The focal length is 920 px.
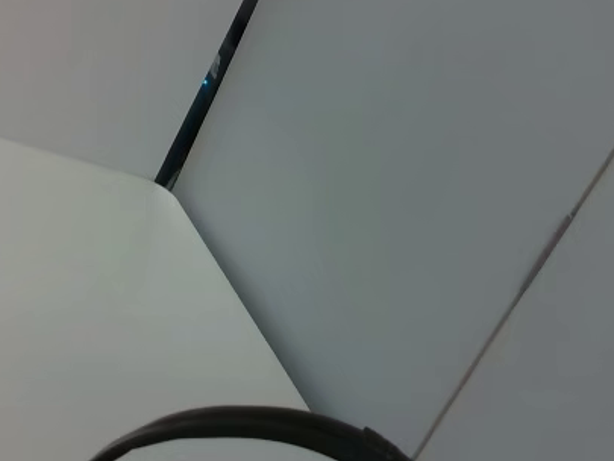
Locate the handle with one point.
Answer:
(235,423)

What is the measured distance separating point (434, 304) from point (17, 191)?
32.6 cm

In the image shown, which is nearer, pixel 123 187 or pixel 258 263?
pixel 258 263

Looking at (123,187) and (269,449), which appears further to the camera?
(123,187)

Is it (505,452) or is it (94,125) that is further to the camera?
(94,125)

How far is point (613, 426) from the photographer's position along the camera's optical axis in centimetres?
43.9

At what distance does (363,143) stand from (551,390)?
22.6cm

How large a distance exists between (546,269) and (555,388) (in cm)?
6.2

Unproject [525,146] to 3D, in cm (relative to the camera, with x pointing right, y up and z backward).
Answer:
(12.0, 4.6, -51.1)

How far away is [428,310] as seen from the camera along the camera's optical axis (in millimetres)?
548

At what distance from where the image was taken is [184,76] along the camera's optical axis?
782 millimetres

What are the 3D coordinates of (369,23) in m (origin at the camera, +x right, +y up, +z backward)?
(0.044, 0.146, -0.646)

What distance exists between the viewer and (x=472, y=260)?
0.53 meters

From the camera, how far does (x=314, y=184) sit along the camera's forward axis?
0.66 meters

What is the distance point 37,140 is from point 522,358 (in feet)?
1.50

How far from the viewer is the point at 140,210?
0.76m

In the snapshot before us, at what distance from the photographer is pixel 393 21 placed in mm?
624

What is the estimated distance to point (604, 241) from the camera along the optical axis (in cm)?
46.1
